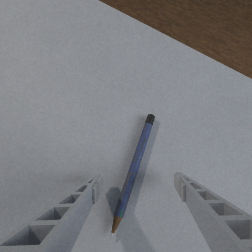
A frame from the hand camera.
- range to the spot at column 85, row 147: 0.16m
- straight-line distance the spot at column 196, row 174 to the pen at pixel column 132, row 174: 0.07m
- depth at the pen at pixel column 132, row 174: 0.14m
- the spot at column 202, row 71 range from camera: 0.20m
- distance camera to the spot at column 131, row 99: 0.18m
